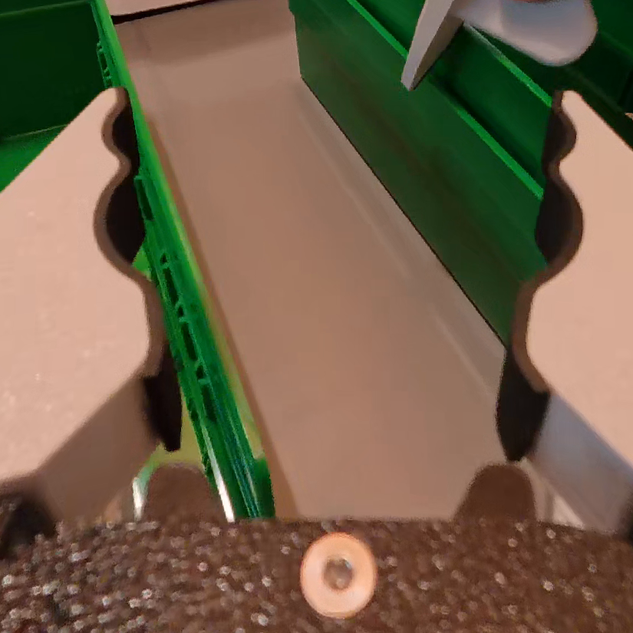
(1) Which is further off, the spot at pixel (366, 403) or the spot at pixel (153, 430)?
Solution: The spot at pixel (366, 403).
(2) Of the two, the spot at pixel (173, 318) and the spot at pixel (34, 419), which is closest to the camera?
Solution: The spot at pixel (34, 419).
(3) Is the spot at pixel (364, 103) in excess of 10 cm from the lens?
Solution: Yes.
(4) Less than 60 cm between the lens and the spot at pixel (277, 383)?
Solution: Yes.
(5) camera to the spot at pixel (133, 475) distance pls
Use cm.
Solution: About 8.0 cm.
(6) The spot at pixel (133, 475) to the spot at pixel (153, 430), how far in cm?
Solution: About 0.5 cm.
